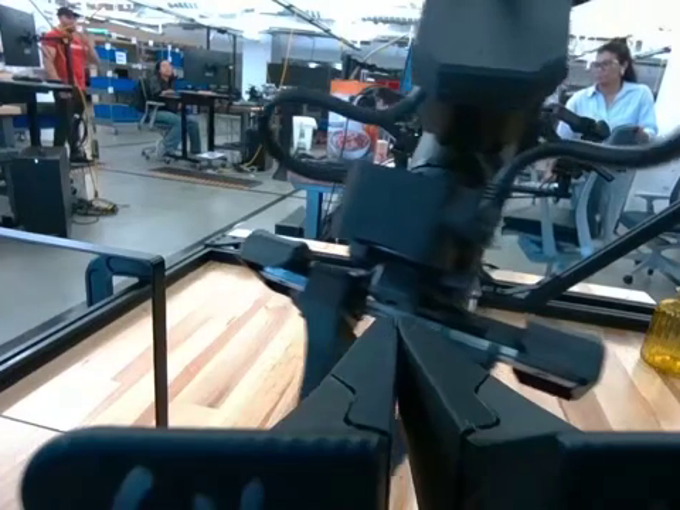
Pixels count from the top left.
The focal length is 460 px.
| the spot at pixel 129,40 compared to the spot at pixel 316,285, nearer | the spot at pixel 316,285 |
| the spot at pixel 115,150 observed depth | 5.60 m |
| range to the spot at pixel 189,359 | 0.48 m |
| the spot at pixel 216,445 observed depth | 0.03 m |
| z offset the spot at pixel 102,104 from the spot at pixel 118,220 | 1.62 m |
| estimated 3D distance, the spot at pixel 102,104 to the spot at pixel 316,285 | 6.19 m |
